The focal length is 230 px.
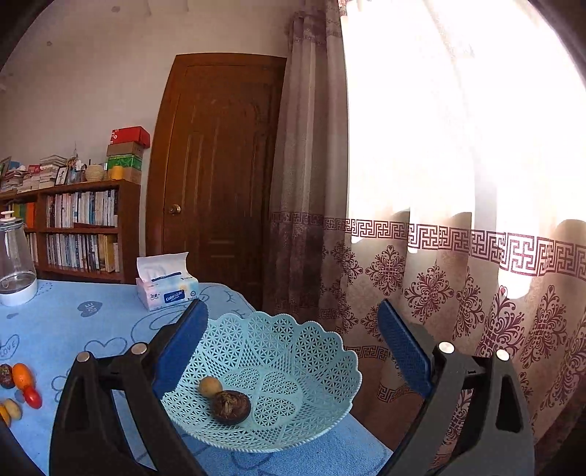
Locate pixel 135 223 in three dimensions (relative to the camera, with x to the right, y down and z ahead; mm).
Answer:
(-944, -104, 1139)

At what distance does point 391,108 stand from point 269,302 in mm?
1015

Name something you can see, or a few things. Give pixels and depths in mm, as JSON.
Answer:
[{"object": "pale green lattice basket", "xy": [311, 352], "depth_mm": 268}, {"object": "small yellow fruit", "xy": [210, 386], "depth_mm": 196}, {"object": "dark fruit", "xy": [231, 406], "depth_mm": 170}]

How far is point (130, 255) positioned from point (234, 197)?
2.402 feet

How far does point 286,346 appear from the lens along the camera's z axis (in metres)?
0.288

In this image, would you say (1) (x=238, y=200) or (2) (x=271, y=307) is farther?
(1) (x=238, y=200)

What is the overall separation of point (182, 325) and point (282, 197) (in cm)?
96.4

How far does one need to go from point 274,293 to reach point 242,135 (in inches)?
38.24

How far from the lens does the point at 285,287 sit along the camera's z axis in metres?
1.016

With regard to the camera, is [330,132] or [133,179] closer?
[330,132]

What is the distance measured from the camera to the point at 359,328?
63.9 centimetres

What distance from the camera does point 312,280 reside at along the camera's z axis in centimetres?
99.1

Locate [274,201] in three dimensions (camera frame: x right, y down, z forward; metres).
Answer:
(-0.080, -0.194, 1.113)

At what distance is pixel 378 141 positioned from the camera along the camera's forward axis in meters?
0.637

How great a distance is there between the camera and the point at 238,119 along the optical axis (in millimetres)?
1274

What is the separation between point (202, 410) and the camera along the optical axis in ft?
0.567

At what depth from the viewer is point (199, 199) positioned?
50.34 inches

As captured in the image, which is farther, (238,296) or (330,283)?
(330,283)
